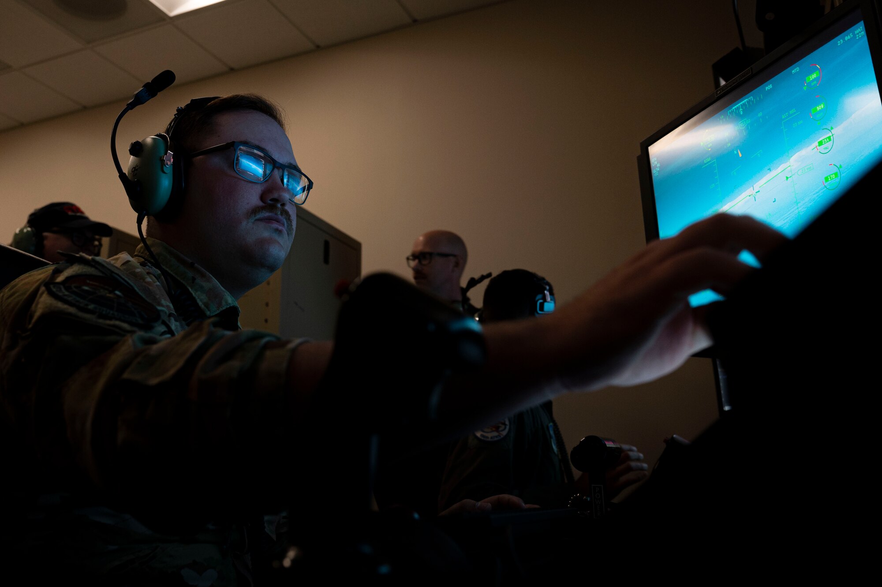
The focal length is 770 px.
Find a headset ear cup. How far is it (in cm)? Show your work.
Pixel: (150, 174)
Opposite edges: (148, 215), (152, 136)
Size in pixels = √((152 - 148)² + (215 - 136)²) = 79 px
Real size ≈ 8.8 cm
Distance from the camera = focal length · real size / size in pixels = 770 · 8.8 / 79 = 85.8 cm
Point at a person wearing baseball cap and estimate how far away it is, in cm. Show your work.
Pixel: (60, 232)
Opposite edges: (12, 236), (112, 229)
Size in pixels = √((112 - 12)² + (236 - 229)²) = 100 px
Real size ≈ 22.3 cm
Distance from the camera = focal length · real size / size in pixels = 770 · 22.3 / 100 = 171.7 cm
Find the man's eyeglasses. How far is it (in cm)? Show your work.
Pixel: (263, 168)
Opposite edges: (196, 151), (311, 188)
Size in pixels = √((311 - 196)² + (188 - 151)²) = 121 px
Real size ≈ 14.7 cm
Distance from the camera = focal length · real size / size in pixels = 770 · 14.7 / 121 = 93.5 cm
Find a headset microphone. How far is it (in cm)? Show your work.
Pixel: (147, 166)
Opposite edges: (145, 84), (172, 302)
Size in pixels = √((172 - 145)² + (302 - 84)²) = 220 px
Real size ≈ 24.5 cm
Distance from the camera = focal length · real size / size in pixels = 770 · 24.5 / 220 = 85.8 cm
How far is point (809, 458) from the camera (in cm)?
41.3
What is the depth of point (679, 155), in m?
0.949
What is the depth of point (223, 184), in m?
0.901
